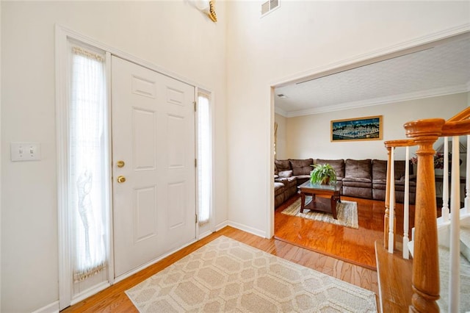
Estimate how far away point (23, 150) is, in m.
1.157
